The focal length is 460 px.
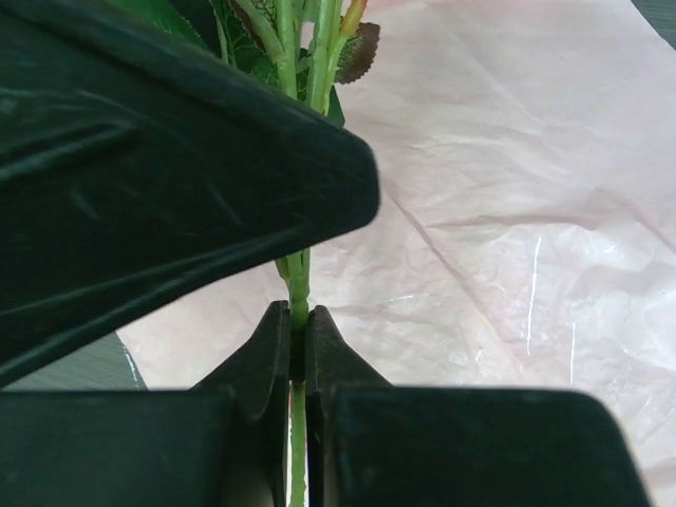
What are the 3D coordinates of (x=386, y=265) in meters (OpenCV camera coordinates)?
(0.040, 0.010, 0.389)

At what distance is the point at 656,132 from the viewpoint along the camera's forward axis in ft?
1.28

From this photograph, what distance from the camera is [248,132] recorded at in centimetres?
5.8

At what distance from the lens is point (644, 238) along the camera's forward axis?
37.3 cm

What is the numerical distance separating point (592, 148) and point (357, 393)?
0.42 metres

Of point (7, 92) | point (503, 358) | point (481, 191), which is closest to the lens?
point (7, 92)

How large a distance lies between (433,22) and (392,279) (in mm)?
240

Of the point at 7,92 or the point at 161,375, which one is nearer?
the point at 7,92

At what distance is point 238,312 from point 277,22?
312 mm

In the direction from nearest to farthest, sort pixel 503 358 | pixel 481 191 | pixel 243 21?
pixel 243 21
pixel 503 358
pixel 481 191

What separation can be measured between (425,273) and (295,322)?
27.5 centimetres

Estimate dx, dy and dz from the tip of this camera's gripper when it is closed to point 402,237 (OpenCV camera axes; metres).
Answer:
(0.068, -0.034, 0.244)

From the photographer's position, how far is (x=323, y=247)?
396 mm

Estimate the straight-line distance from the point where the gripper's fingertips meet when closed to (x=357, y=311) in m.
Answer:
0.24

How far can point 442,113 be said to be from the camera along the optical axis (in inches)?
16.14

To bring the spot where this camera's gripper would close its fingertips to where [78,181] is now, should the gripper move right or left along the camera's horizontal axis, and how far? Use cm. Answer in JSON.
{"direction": "left", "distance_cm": 1.9}

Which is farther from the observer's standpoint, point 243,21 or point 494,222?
point 494,222

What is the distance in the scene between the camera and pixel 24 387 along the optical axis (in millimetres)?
401

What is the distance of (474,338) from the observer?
1.223ft

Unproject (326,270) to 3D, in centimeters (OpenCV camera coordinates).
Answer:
(-1.0, 1.5, 39.2)

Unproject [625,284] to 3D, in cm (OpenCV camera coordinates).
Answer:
(22.2, 2.4, 36.7)

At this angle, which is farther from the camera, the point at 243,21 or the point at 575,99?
the point at 575,99

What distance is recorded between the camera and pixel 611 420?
0.115 ft

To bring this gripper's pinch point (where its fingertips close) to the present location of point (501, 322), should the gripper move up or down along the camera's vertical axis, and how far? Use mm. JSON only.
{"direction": "down", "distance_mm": 35}

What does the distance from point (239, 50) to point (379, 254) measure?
0.28 metres

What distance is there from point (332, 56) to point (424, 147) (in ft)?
1.00

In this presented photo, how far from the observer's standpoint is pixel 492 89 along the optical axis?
41.0cm
